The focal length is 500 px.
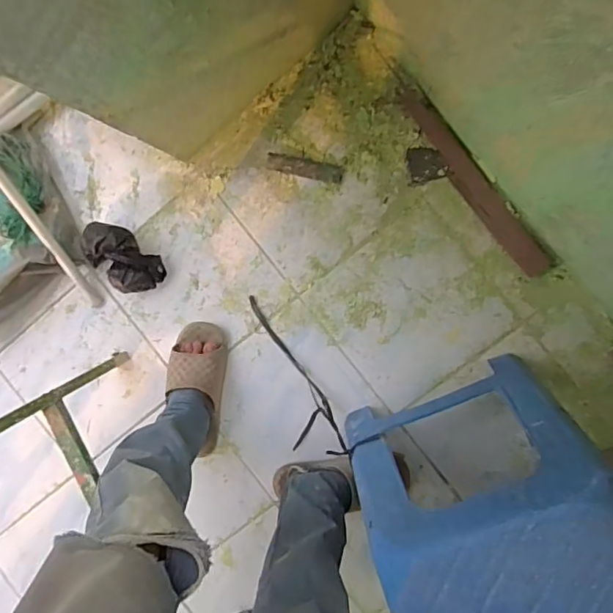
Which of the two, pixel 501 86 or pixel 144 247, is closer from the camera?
pixel 501 86

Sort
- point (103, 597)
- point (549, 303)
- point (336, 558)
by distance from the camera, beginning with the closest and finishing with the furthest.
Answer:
point (103, 597)
point (336, 558)
point (549, 303)

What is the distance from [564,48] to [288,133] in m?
0.545

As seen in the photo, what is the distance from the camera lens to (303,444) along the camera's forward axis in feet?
3.230

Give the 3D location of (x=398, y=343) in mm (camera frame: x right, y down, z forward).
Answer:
(174, 70, 946)

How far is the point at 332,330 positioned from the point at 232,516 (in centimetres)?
43.1

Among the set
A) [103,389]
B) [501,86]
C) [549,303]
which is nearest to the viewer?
[501,86]

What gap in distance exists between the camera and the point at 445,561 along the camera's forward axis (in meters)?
0.535

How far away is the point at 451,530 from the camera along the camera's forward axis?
0.539 m

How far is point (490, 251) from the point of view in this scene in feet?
3.040

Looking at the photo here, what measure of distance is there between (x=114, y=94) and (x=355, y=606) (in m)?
0.983

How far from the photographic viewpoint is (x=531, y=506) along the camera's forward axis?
0.531 metres

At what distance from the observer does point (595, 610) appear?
515 millimetres

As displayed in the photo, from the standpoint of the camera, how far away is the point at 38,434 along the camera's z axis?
1048 millimetres

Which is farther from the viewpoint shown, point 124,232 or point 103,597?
point 124,232

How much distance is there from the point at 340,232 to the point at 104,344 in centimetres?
52.6

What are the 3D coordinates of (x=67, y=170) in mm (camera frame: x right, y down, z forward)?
(-478, -272, 998)

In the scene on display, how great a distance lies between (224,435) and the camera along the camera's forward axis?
1001 mm

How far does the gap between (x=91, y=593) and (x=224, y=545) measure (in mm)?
585

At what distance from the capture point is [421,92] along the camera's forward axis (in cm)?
91.8

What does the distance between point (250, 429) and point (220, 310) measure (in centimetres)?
24.5

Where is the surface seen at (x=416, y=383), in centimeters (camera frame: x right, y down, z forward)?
(20.9, 14.7, 95.1)

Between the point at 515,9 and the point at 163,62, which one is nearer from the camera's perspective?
the point at 515,9
